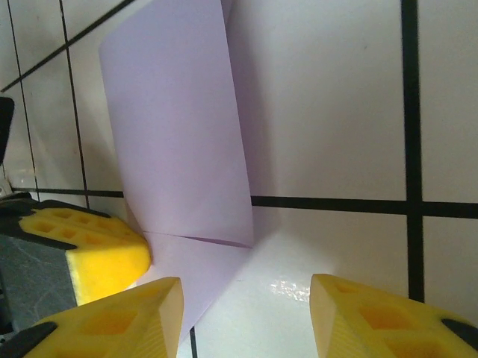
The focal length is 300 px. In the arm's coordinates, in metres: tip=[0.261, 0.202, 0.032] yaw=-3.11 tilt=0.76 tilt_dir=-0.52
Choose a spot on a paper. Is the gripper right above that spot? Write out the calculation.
Paper: pixel (166, 65)
Where the gripper would land: (282, 268)
Gap right in the image ≈ -0.058 m
Gap up in the image ≈ 0.085 m
Image right, in the arm's axes = (cos(yaw), sin(yaw)) = (cos(-3.11), sin(-3.11)) = (-1.000, -0.032)
Image up, in the arm's axes = (-sin(yaw), cos(yaw)) = (0.032, -1.000)
Move = gap right · image right + gap up · image up = -0.058 · (-1.000, -0.032) + 0.085 · (0.032, -1.000) = (0.061, -0.083) m
Target = tip + move = (0.261, 0.202) + (0.061, -0.083) = (0.322, 0.119) m
Length of the move = √(0.061² + (-0.083)²) = 0.103 m
Lined up (within 0.02 m)? 0.103 ≥ 0.02, so no
